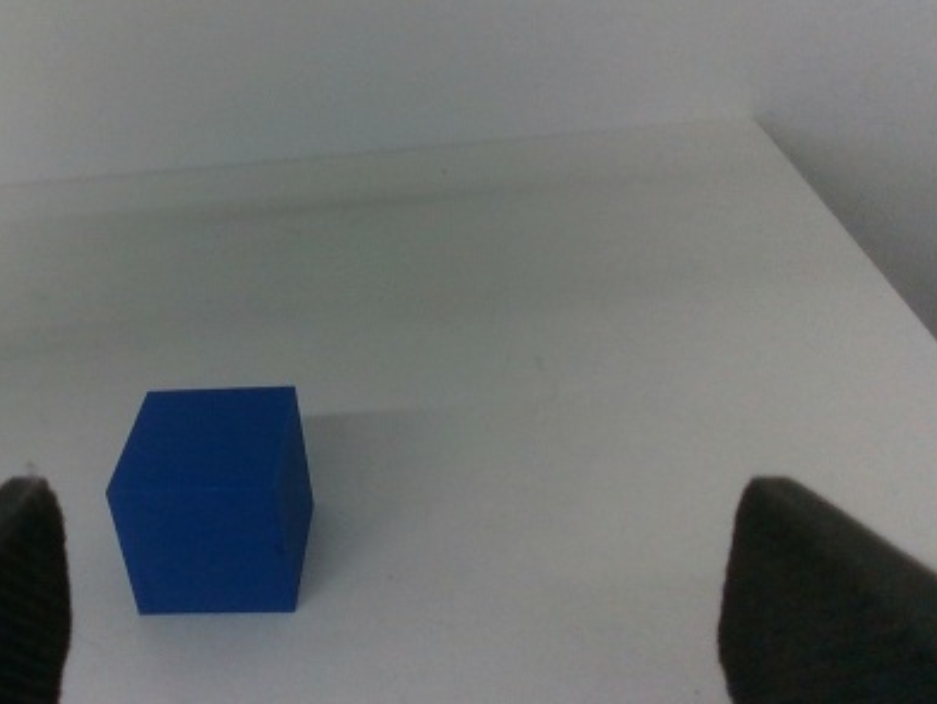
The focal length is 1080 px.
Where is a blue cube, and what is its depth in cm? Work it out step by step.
Position in the image: (207, 486)
Opposite edges: (207, 391), (211, 612)
Span in pixels = sqrt((211 - 207)**2 + (612 - 391)**2) = 221 px
Physical span ~ 6.7 cm
Distance from the camera = focal length * physical span / span in pixels = 1080 * 6.7 / 221 = 32.7 cm
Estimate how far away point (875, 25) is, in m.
0.60
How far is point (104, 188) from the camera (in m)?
0.64
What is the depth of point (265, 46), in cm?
60.9
